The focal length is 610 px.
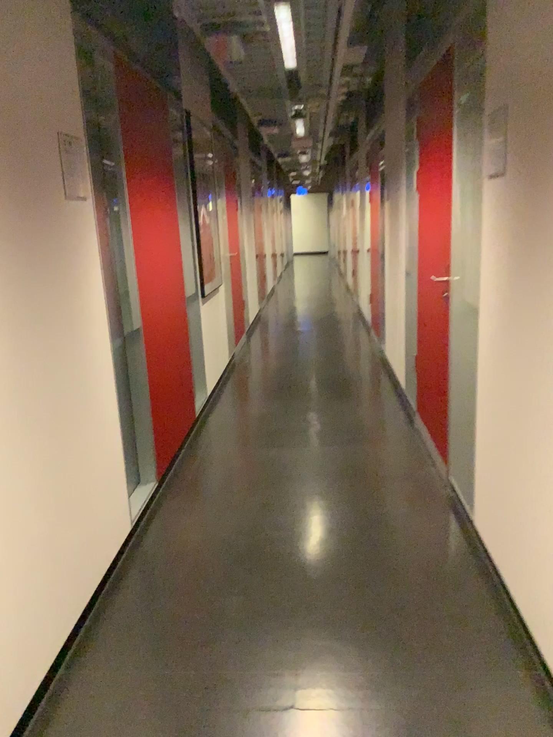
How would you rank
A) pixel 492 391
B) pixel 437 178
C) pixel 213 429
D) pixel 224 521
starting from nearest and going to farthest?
pixel 492 391
pixel 224 521
pixel 437 178
pixel 213 429

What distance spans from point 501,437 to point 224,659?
3.87ft

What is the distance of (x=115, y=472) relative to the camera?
2559mm

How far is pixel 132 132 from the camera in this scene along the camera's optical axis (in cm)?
315

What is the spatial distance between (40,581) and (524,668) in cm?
150

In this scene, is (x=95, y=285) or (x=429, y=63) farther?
(x=429, y=63)

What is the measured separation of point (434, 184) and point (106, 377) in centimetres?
196

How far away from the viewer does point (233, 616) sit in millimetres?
2199

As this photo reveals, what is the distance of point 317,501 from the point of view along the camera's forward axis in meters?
3.07

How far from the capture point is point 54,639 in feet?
6.37

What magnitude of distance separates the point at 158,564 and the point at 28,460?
3.22ft

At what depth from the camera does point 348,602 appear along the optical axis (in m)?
2.25

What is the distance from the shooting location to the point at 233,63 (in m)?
3.70

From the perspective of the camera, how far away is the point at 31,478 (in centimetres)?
180

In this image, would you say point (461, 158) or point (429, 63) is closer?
point (461, 158)

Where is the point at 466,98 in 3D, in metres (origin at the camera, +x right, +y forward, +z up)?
(0.74, 2.38, 1.02)

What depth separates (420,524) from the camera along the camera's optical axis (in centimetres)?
279

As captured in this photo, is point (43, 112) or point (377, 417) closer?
point (43, 112)

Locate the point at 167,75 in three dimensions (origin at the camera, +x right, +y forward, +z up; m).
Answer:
(-0.62, 3.54, 1.65)

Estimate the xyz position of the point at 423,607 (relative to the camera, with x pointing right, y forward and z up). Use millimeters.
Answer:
(530, 2193, -884)

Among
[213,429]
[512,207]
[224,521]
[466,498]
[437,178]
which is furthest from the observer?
[213,429]

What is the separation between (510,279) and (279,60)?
7.27 feet

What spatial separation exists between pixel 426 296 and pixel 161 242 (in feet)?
5.06
